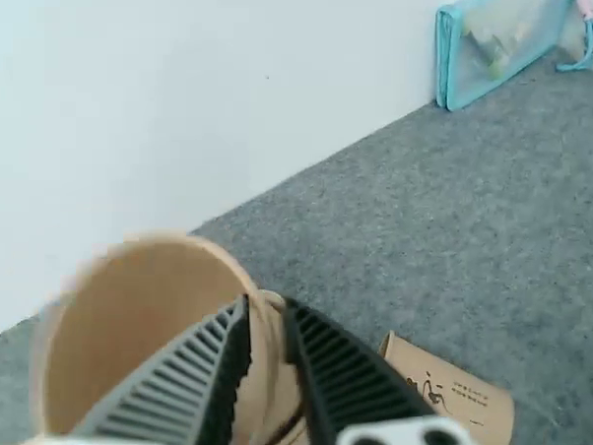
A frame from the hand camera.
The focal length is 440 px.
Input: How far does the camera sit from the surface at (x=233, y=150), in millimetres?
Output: That's 433 millimetres.
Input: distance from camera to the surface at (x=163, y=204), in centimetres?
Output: Maybe 43.2 centimetres.
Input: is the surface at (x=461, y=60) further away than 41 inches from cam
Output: no
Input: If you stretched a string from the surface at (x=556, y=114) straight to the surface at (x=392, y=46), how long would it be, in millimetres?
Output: ~180 millimetres
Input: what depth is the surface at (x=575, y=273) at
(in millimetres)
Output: That's 359 millimetres.
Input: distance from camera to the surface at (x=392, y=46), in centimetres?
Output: Close to 45.3 centimetres.
